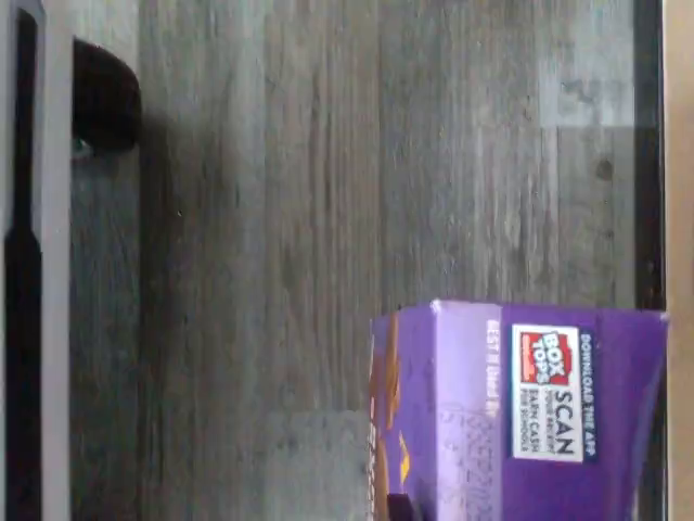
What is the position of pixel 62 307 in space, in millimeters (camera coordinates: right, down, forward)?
(-147, 18, 328)

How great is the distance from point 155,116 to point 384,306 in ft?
0.87

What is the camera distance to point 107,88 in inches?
17.49

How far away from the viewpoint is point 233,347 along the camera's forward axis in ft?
1.89

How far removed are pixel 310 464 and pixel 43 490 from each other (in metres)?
0.29

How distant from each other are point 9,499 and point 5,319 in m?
0.08

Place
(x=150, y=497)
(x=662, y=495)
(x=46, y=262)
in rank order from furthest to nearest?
(x=150, y=497)
(x=662, y=495)
(x=46, y=262)

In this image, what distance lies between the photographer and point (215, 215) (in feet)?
1.91

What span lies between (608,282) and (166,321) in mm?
390

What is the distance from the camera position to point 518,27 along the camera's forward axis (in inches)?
22.94

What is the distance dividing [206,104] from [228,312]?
18.5 cm

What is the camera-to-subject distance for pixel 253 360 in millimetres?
576

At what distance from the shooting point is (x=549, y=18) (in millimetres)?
583

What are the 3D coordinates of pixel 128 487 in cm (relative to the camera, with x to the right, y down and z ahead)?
(-19.9, 18.7, 57.4)

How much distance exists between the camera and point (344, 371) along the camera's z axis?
0.57m

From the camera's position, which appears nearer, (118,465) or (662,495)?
(662,495)

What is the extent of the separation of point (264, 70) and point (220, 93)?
0.145 ft

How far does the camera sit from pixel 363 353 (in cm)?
57.5

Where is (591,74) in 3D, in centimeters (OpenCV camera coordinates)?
(20.7, -17.4, 58.1)

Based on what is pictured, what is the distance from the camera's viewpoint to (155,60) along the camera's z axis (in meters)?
0.58

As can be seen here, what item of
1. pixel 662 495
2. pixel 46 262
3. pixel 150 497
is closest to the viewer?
pixel 46 262

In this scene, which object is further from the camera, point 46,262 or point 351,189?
point 351,189
